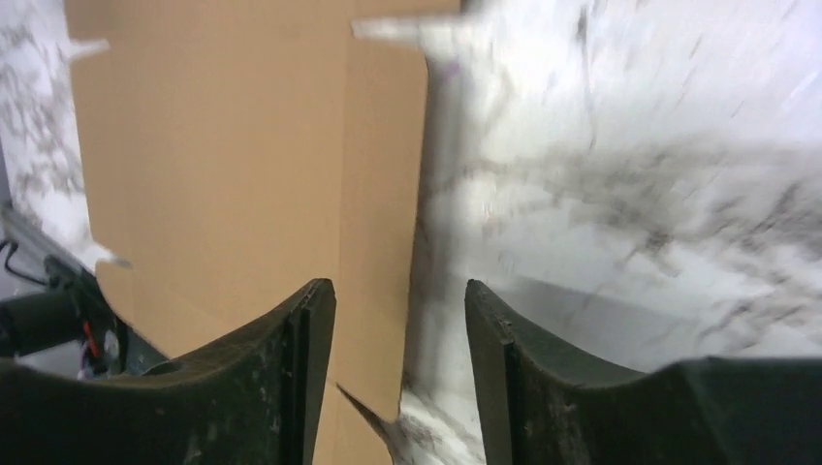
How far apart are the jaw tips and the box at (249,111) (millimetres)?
~149 mm
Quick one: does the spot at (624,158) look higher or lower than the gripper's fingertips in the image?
higher
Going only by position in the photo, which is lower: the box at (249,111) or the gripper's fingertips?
the gripper's fingertips
